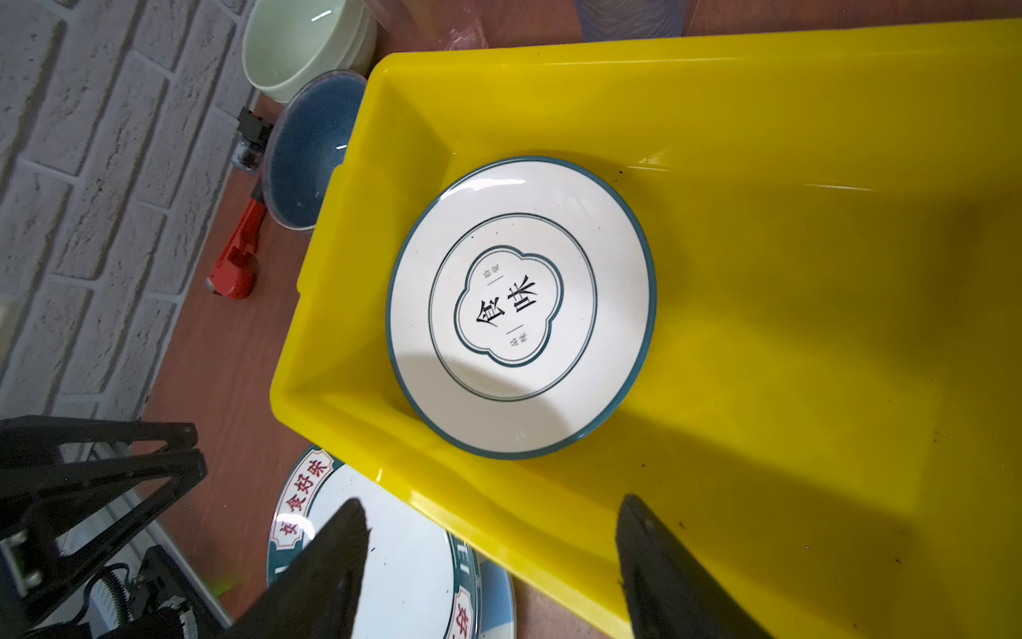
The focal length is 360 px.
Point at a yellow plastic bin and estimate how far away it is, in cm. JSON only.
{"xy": [810, 163], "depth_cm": 20.0}
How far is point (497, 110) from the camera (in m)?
0.253
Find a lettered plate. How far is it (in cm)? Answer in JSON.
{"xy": [523, 296], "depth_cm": 26.2}
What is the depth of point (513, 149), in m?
0.291
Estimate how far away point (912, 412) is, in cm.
18.2
